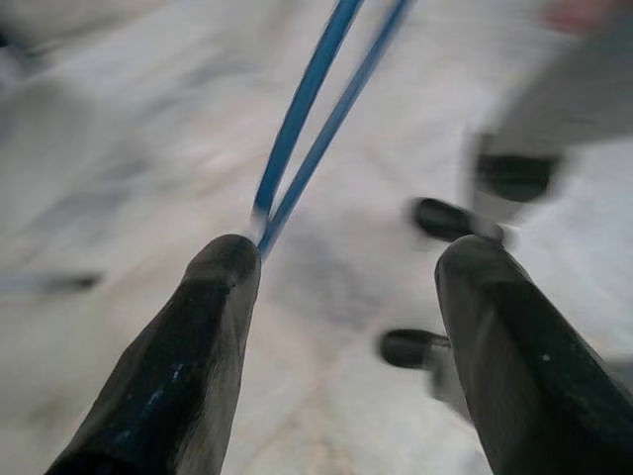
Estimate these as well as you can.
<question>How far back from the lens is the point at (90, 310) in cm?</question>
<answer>77.5</answer>
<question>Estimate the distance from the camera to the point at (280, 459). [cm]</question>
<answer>66.9</answer>
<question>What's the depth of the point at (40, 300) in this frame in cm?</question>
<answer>78.3</answer>
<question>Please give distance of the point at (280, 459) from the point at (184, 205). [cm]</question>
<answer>49.3</answer>
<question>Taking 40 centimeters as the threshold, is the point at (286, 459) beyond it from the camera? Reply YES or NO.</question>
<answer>YES</answer>
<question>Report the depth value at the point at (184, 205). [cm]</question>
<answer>77.8</answer>
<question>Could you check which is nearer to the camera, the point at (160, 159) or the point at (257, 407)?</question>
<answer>point at (257, 407)</answer>
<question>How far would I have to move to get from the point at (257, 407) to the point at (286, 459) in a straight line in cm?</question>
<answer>10.0</answer>
